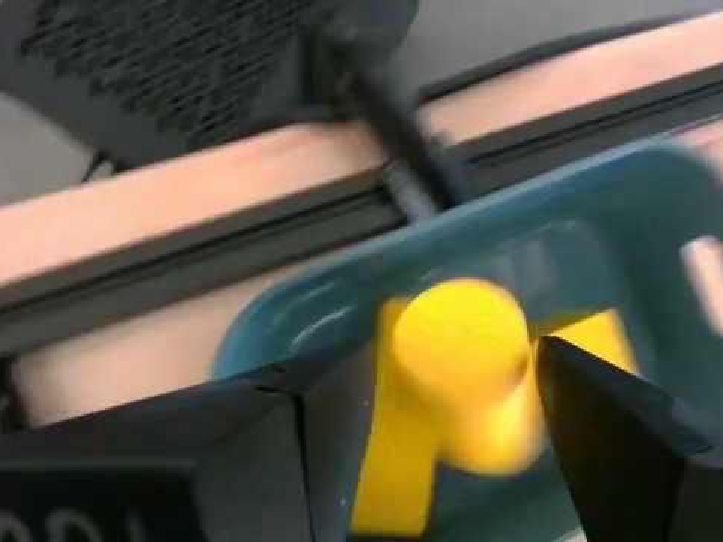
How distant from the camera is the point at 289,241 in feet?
0.561

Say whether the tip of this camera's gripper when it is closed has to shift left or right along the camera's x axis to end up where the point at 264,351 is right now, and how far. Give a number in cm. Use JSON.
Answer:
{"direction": "left", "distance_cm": 5.0}

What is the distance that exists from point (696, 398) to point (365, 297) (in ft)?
0.407

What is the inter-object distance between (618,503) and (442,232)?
0.266 ft

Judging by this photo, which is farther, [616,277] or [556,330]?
[616,277]

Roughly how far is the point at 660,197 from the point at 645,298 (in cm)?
4.6

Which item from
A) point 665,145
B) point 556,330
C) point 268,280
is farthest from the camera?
point 268,280

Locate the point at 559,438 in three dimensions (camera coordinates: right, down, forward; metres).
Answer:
(0.038, 0.032, 0.089)

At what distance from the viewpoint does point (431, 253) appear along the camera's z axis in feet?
0.533

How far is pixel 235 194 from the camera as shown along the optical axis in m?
0.178

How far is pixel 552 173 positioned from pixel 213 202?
11.4 cm

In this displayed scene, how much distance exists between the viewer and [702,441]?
0.186 ft

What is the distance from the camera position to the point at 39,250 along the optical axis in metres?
0.168

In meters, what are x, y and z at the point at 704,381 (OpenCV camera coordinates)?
(0.120, 0.039, 0.158)

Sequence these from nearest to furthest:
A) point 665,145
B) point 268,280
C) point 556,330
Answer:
point 665,145 < point 556,330 < point 268,280

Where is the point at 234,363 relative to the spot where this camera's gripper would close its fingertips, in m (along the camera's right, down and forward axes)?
(-0.052, 0.002, 0.014)

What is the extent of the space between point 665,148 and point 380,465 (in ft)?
0.423

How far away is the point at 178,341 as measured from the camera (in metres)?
0.174

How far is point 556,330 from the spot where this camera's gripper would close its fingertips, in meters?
0.062

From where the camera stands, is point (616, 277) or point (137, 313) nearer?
point (137, 313)

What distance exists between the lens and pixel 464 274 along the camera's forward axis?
0.182 m

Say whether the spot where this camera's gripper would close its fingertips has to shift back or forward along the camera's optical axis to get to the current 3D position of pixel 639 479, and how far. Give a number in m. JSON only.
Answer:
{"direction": "back", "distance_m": 0.045}

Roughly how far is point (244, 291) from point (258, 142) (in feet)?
0.178

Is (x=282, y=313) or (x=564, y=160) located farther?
(x=564, y=160)

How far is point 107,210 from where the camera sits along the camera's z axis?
17.3cm

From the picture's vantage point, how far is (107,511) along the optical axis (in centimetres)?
3.8

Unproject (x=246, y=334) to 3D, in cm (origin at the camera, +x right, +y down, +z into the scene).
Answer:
(-2.8, 1.6, 12.2)
